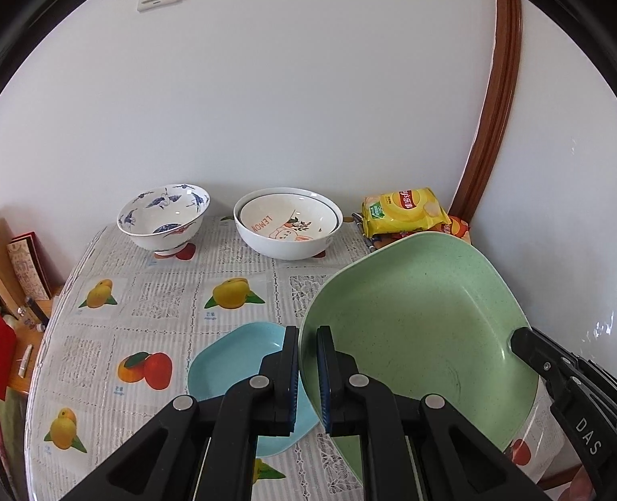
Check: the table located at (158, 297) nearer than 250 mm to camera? Nope.
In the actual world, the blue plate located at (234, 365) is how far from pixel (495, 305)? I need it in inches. About 10.6 in.
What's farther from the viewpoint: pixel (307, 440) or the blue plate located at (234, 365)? Farther: the blue plate located at (234, 365)
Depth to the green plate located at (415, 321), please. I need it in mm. The depth is 139 mm.
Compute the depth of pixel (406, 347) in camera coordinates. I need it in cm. Looks like 13.0 cm.
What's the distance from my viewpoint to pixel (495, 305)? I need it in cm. Somewhere near 13.2 cm.
